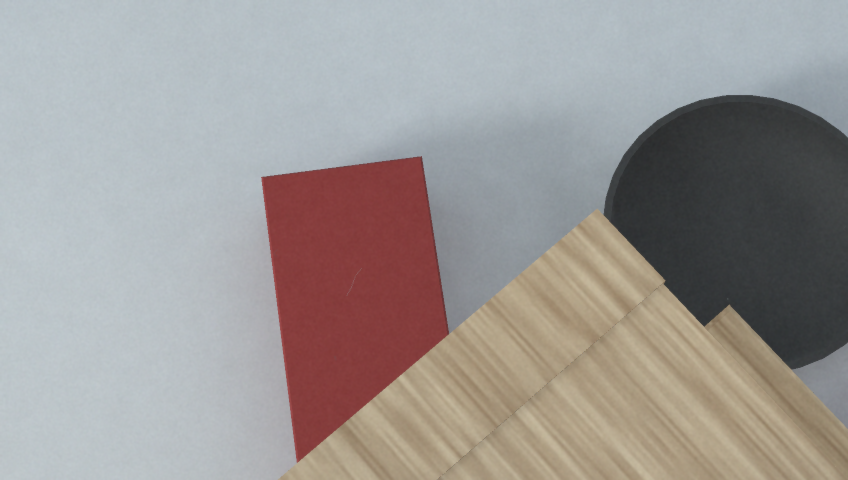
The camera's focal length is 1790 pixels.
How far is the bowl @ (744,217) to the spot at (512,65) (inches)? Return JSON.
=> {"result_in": 4.5}
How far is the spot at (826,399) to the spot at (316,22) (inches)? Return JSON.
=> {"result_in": 10.2}
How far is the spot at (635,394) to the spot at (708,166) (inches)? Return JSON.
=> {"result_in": 17.8}
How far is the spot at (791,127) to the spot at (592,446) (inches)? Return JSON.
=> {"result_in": 18.0}
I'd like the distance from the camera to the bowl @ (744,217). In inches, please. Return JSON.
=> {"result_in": 28.4}
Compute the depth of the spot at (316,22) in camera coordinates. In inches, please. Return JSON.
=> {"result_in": 29.4}
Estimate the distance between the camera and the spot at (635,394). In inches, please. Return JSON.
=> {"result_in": 11.2}
